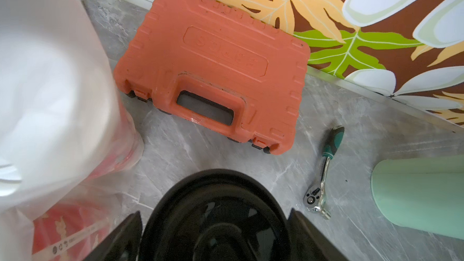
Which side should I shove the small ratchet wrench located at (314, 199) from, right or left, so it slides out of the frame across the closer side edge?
Left.
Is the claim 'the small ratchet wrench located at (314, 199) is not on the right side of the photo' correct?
No.
